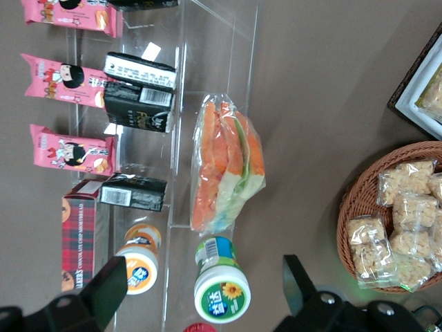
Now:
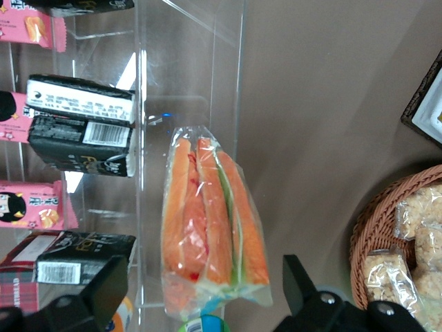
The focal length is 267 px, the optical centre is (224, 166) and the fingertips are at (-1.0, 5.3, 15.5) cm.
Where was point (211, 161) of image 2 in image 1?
[230, 116]
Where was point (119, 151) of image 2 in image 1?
[164, 109]
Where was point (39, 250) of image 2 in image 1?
[94, 188]
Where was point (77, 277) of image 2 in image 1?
[128, 201]
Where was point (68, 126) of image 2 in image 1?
[129, 89]
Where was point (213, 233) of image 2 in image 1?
[231, 151]
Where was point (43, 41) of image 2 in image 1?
[106, 29]
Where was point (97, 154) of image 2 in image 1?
[148, 110]
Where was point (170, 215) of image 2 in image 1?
[204, 141]
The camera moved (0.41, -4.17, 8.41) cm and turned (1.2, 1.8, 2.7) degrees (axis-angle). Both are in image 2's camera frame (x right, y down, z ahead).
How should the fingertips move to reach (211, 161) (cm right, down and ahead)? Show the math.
In image 1: (230, 116)
Lens distortion: small
Corrected for the turn = (230, 116) rotated by (-1.2, -1.8, -2.7) degrees = (219, 122)
Disparity in y = 122 - 161 = -39 px
Pixels from centre = 122 - 166 = -44 px
Depth = (focal length * move down - pixels from centre * move ahead) / disparity = (267 * (-4.17) - (-44) * 8.41) / (-39) = (-1113.39 - (-370.04)) / (-39) = -743.35 / (-39) = 19.1 cm
Right of the camera = (x - centre x) * depth / focal length = (211 - 224) * 19.1 / 267 = -0.9 cm
Down from the camera = (y - centre y) * depth / focal length = (161 - 166) * 19.1 / 267 = -0.4 cm
From the fingertips = (right, down, depth) - fingertips = (-0.9, -0.4, 19.1) - (-1.0, 5.3, 15.5) = (0.1, -5.7, 3.6) cm
Would closing now pinch that exact spot? no
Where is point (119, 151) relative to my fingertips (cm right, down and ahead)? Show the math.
In image 1: (164, 109)
Lens distortion: small
Corrected for the turn = (164, 109) rotated by (-1.2, -1.8, -2.7) degrees = (153, 117)
Disparity in x = 153 - 119 = 34 px
Pixels from centre = 153 - 224 = -71 px
Depth = (focal length * move right - pixels from centre * move ahead) / disparity = (267 * 0.41 - (-71) * 8.41) / 34 = (109.47 - (-597.11)) / 34 = 706.58 / 34 = 20.8 cm
Right of the camera = (x - centre x) * depth / focal length = (119 - 224) * 20.8 / 267 = -8.2 cm
Down from the camera = (y - centre y) * depth / focal length = (151 - 166) * 20.8 / 267 = -1.2 cm
From the fingertips = (right, down, depth) - fingertips = (-8.2, -1.2, 20.8) - (-1.0, 5.3, 15.5) = (-7.2, -6.5, 5.3) cm
Would closing now pinch that exact spot? no
